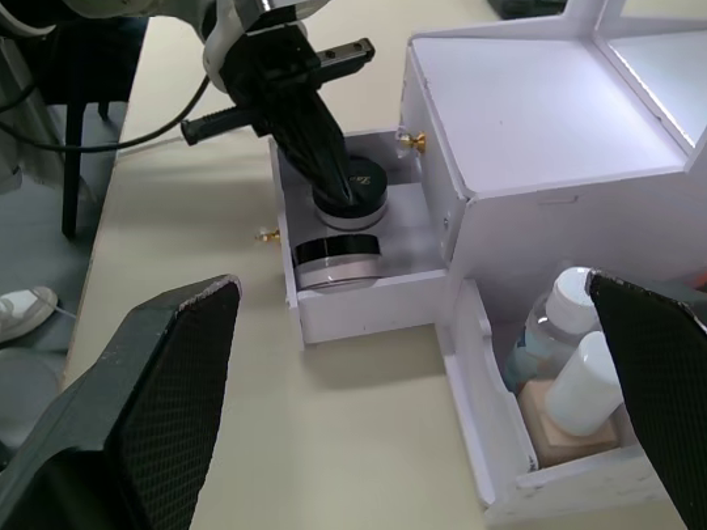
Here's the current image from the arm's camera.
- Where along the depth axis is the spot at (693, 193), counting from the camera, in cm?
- 25.4 centimetres.
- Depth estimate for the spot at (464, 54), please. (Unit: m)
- 0.322 metres.
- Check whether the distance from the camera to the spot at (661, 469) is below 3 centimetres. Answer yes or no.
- No.
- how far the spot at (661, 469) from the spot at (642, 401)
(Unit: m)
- 0.011 metres.
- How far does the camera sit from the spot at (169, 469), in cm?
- 7.0 centimetres.
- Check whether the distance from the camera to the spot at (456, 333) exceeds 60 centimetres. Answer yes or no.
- No.
